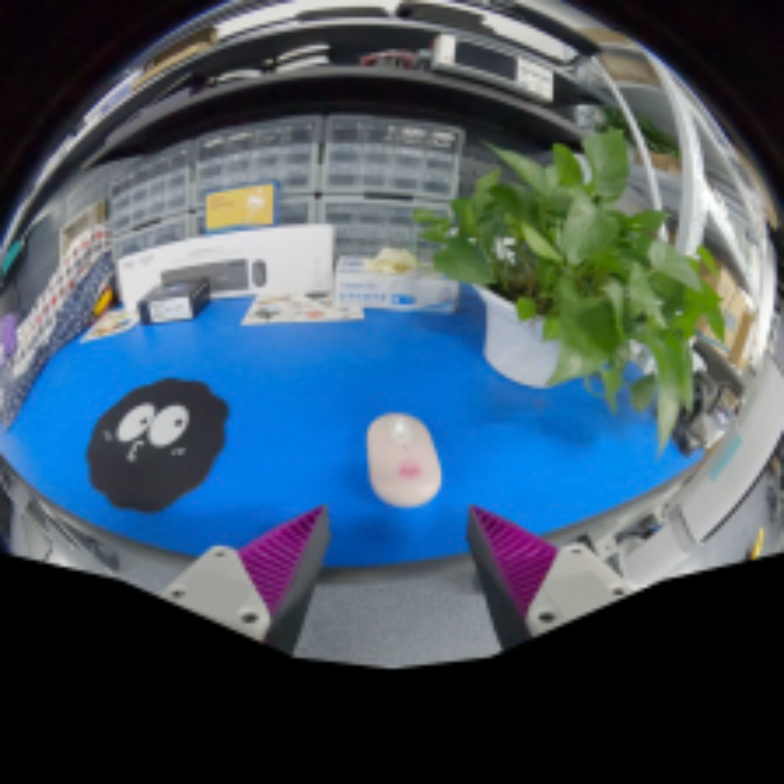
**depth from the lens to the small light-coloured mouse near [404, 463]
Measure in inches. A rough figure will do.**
9

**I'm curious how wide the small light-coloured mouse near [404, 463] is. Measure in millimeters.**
54

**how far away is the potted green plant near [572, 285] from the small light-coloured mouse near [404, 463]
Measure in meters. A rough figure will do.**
0.20

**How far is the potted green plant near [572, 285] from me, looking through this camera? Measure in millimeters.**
205

